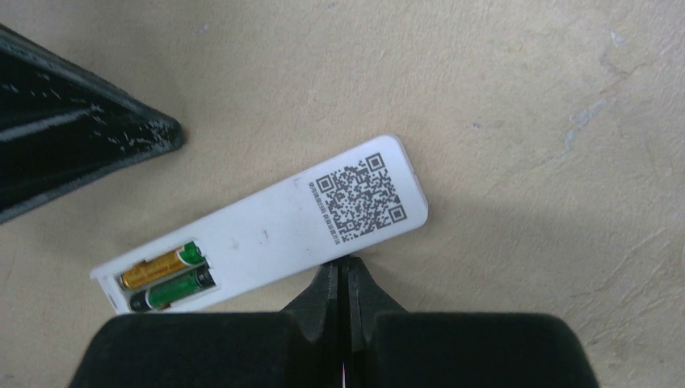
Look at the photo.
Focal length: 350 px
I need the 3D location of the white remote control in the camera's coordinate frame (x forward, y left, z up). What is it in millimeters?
[126, -1, -1]
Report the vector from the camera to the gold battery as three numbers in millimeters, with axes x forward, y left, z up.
[149, 86, -31]
